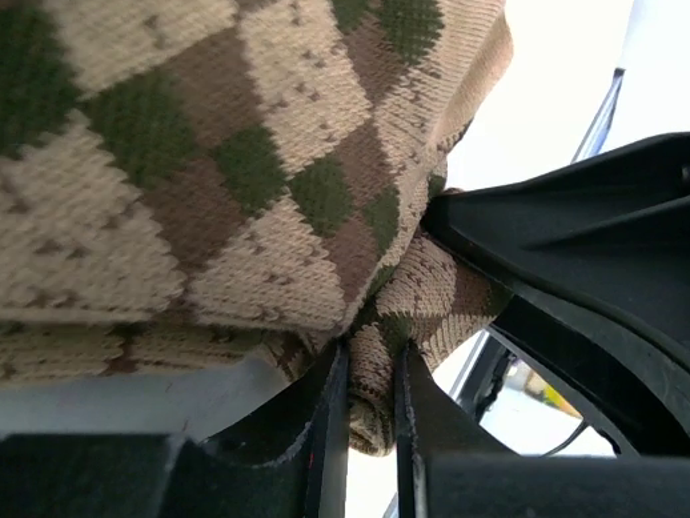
what depth is the fabric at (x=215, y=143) at
Options: 0.071 metres | 0.037 metres | 0.020 metres
-> 0.071 metres
How far should the hand move laterally to line up with the fabric in m?
-> Left 0.019 metres
